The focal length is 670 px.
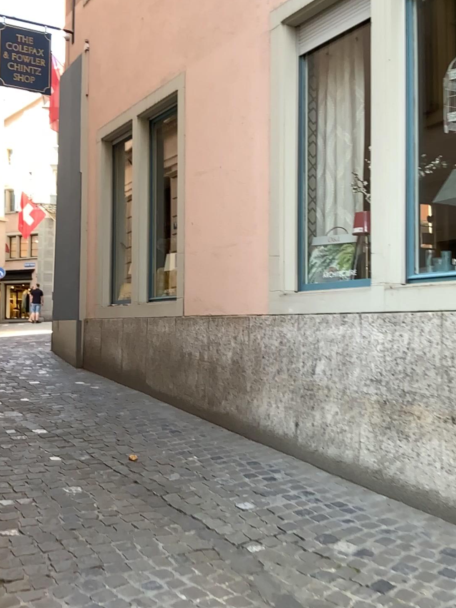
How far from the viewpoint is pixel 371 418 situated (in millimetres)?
4051

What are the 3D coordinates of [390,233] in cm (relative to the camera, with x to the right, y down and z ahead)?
(98, -43, 407)

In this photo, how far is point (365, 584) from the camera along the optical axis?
2810 mm

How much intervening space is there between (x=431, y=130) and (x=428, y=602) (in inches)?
108

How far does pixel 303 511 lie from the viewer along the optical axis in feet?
11.9

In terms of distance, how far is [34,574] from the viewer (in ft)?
8.80

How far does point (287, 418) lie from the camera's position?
4.71 m

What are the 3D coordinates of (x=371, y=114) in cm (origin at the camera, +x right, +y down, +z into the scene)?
(89, -118, 417)

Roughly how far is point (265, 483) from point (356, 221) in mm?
1795

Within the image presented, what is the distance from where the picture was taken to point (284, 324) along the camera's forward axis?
474cm

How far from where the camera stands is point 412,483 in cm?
375

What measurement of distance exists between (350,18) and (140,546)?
11.4ft

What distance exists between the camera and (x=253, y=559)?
9.90 feet

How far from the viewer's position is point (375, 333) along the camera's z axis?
4.08m

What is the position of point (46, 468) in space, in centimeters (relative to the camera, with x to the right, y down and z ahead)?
(-111, 101, 409)

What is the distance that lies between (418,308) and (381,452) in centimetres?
88
